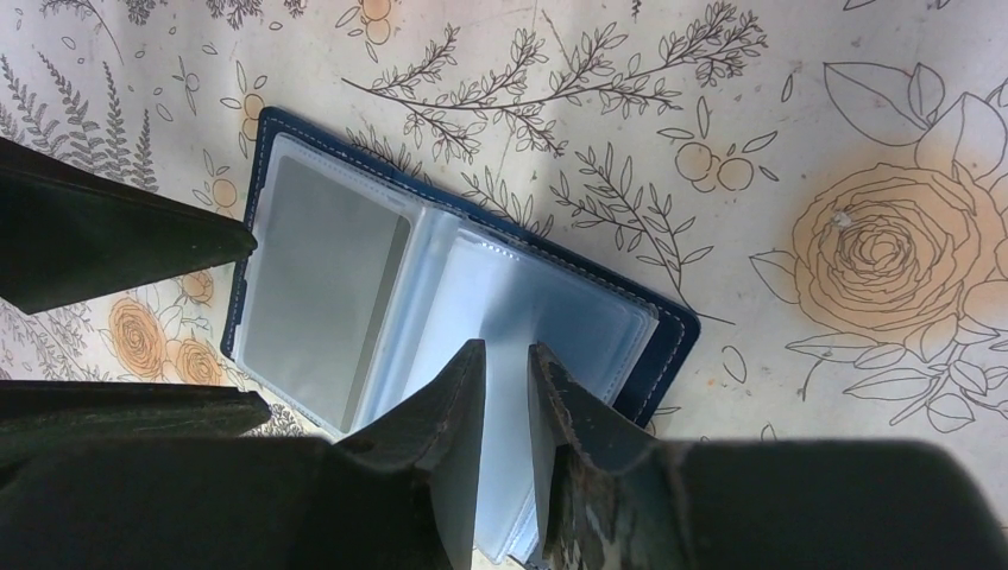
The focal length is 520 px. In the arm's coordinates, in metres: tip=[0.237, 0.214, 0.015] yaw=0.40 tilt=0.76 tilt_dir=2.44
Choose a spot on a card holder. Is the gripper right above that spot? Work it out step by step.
Card holder: pixel (390, 273)
Going straight down, the gripper lands at: (510, 350)
Offset right in the image ≈ -0.039 m
Offset up in the image ≈ 0.021 m
Image right, in the arm's axes = (cos(yaw), sin(yaw)) = (cos(0.40), sin(0.40)) = (0.921, 0.389)
Image up, in the arm's axes = (-sin(yaw), cos(yaw)) = (-0.389, 0.921)
Move = offset right × image right + offset up × image up = -0.039 × (0.921, 0.389) + 0.021 × (-0.389, 0.921) = (-0.044, 0.004) m
New position = tip + move = (0.237, 0.214) + (-0.044, 0.004) = (0.193, 0.218) m
Distance to move = √((-0.044)² + 0.004²) = 0.044 m
Lined up (within 0.02 m)? 0.044 ≥ 0.02, so no
